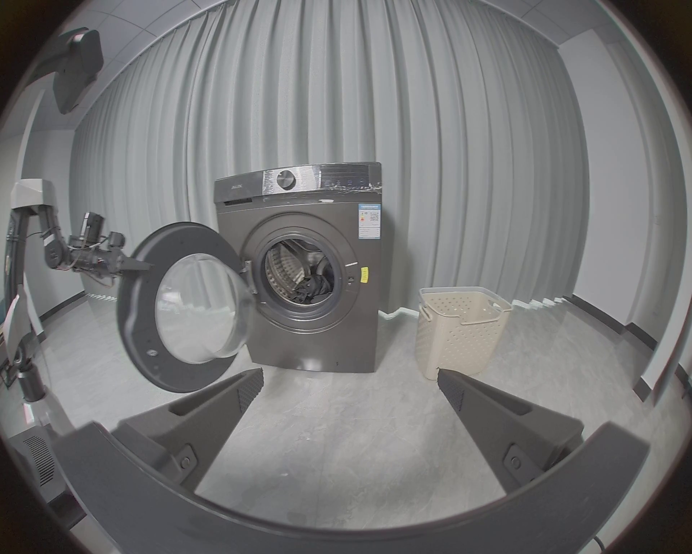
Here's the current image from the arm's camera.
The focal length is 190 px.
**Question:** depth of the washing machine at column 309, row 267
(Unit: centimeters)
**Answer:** 93.0 centimeters

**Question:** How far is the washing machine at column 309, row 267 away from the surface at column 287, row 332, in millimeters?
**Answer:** 342 millimeters

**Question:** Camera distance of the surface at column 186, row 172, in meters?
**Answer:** 0.948 meters

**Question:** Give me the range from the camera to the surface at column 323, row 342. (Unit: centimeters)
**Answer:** 73.3 centimeters

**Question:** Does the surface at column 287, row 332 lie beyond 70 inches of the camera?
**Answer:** No

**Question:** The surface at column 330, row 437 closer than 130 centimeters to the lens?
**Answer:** Yes

